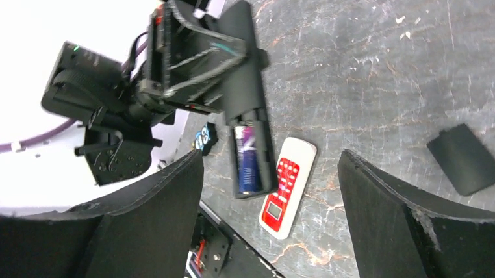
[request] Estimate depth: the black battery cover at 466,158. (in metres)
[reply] Roughly 0.245 m.
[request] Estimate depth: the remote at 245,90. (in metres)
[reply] Roughly 0.196 m.
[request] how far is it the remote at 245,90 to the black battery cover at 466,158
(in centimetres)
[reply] About 20.2 cm apart.
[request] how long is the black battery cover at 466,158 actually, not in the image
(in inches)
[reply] I'd put the black battery cover at 466,158 at 2.3 in.
